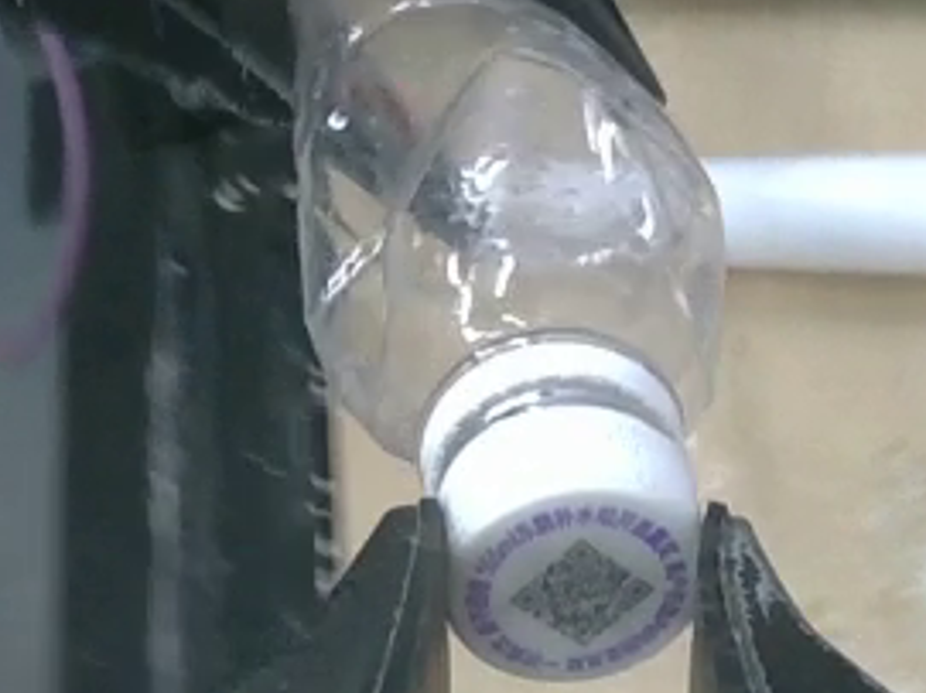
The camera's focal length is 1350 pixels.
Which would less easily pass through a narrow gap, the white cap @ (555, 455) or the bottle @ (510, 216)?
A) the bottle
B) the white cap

A)

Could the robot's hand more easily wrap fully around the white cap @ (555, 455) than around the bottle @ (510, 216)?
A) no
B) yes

B)

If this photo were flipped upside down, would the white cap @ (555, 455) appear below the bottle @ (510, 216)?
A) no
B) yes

A)

